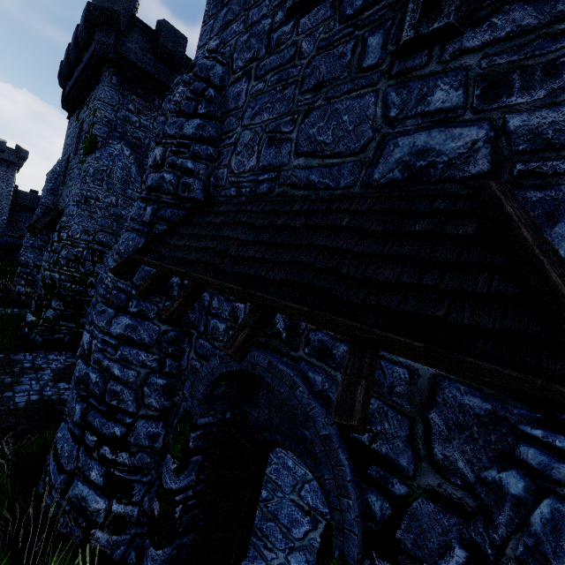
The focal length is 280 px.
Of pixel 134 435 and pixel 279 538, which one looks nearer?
pixel 134 435

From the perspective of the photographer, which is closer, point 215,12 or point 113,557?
point 113,557

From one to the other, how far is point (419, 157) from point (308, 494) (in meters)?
8.35

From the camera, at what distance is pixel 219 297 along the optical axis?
4805 millimetres

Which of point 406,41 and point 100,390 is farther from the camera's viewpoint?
point 100,390

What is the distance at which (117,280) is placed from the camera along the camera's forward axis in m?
5.83

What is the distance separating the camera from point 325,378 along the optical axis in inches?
126

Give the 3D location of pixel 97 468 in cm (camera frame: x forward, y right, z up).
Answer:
(512, -335, -337)

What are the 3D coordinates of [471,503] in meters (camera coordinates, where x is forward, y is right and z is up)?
(2.18, 1.46, -1.70)

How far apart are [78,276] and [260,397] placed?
496 inches

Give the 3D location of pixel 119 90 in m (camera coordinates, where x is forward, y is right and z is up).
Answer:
(14.41, -8.31, 9.79)

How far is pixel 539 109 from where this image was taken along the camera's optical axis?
222cm

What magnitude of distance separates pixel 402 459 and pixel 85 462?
5.68 m

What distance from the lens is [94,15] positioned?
13156 mm

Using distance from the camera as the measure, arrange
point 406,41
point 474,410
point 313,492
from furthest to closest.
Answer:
point 313,492 > point 406,41 > point 474,410

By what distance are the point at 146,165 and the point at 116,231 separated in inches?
167

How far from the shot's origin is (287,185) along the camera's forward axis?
404 centimetres

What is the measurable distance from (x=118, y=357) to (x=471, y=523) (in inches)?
217

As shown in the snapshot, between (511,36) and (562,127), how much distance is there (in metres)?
1.00

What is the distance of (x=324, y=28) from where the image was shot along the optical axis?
3.96 meters

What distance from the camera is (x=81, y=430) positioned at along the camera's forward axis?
5504mm

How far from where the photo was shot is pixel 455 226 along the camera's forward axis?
7.00ft

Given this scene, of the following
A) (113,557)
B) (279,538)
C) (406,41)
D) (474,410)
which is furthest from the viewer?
(279,538)
